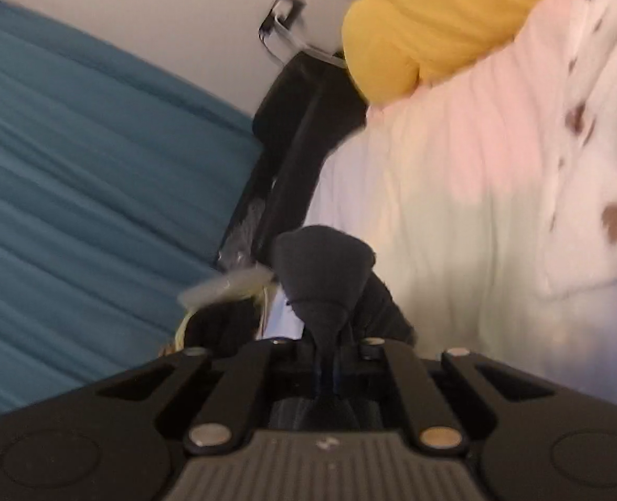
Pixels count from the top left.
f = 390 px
Q1. Find the distance between the spot at pixel <436, 4> and the camera.
A1. About 41 cm

Q2. From this vantage point, how far off is the spot at pixel <323, 57>?
A2. About 113 cm

Q3. Is the spot at pixel <272, 132> in excess of 100 cm from the lens? Write 1 for yes and 0 for no.
A3. 1

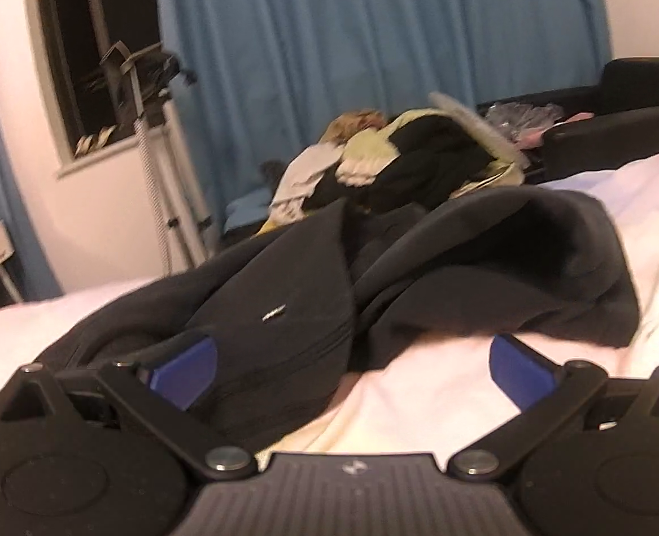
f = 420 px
Q4. Find the distance between the spot at pixel <142, 172> and the camera.
A4. About 156 cm

Q5. From this vantage point, how far off is the spot at pixel <328, 415>?
A5. About 31 cm

Q6. Is the spot at pixel <602, 91> in excess of 300 cm from the lens? Write 1 for yes and 0 for no.
A6. 0

